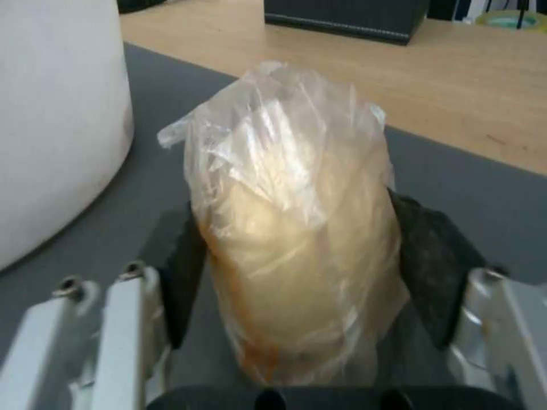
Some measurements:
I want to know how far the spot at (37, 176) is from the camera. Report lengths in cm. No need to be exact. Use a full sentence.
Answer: From where the picture was taken, the spot at (37, 176) is about 14 cm away.
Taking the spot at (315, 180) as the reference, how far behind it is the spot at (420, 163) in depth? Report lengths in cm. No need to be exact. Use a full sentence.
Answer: The offset in depth of the spot at (420, 163) relative to the spot at (315, 180) is 7 cm.
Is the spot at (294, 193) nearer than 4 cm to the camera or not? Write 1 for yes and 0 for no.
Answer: 0
